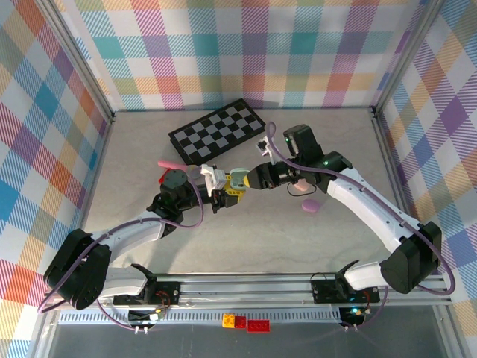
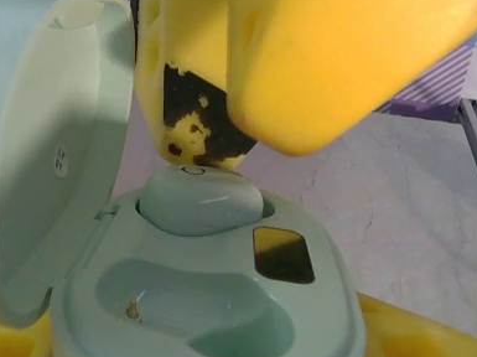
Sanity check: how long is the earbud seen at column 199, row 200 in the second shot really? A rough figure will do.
21 mm
